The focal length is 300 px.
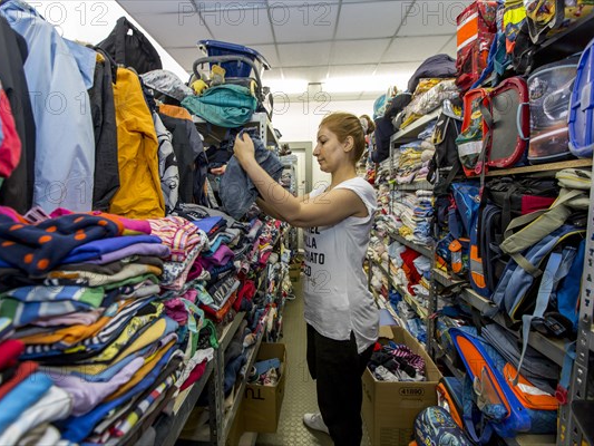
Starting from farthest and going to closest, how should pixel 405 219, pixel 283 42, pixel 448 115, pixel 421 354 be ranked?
pixel 283 42 → pixel 405 219 → pixel 421 354 → pixel 448 115

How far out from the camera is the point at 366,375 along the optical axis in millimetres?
1908

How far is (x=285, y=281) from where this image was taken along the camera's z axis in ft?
12.6

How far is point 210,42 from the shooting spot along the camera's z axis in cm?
164

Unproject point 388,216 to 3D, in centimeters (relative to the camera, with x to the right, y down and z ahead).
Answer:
(96, -6, 318)

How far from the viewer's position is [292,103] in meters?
6.05

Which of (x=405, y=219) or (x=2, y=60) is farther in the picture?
(x=405, y=219)

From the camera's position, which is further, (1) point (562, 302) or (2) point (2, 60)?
(1) point (562, 302)

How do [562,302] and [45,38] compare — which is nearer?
[45,38]

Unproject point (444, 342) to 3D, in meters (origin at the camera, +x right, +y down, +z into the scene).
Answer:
(0.86, 0.70, 1.78)

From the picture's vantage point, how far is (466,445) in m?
1.35

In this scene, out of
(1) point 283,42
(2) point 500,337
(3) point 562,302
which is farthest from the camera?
(1) point 283,42

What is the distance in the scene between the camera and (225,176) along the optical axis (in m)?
1.23

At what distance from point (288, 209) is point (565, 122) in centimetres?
100

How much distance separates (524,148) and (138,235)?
144 centimetres

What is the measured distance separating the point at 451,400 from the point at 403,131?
2.01 metres

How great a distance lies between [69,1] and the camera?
208cm

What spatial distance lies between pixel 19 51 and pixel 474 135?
1748 millimetres

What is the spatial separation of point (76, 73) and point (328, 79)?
4512 mm

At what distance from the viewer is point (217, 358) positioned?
109 cm

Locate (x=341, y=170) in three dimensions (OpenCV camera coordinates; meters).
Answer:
(0.22, -0.26, 1.49)

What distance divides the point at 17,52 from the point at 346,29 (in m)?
3.40

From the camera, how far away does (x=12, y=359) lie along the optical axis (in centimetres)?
36
